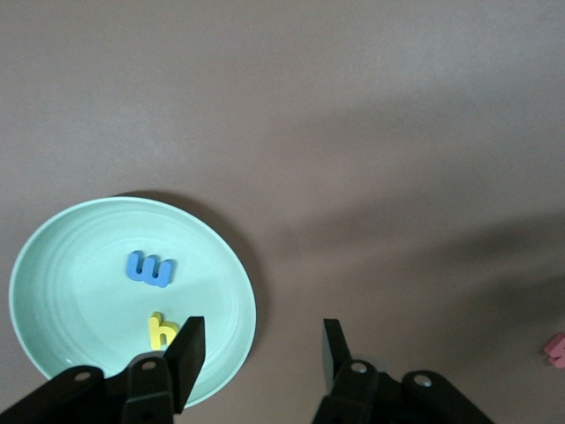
The blue lowercase letter at x=150, y=268 — depth?
A. 16.1cm
B. 28.8cm
C. 9.0cm
B

Find the distance between the green plate at x=71, y=264 and the camera.
A. 29.1cm
B. 57.7cm
A

how about point x=522, y=363, is it farther than 60cm from the camera
A. No
B. Yes
A

Between the green plate at x=71, y=264 and the blue lowercase letter at x=150, y=268, how far is it?
A. 7.0cm
B. 12.3cm
A

As seen in the photo, which lies farther from the camera: point x=531, y=193 or point x=58, y=397?
A. point x=531, y=193
B. point x=58, y=397
A

How far off is point x=462, y=250 from whoever took this picture?
A. 30.8cm
B. 117.6cm
C. 60.2cm
A

Is distance camera to point x=233, y=278 smaller than 18cm?
A. Yes
B. No
B

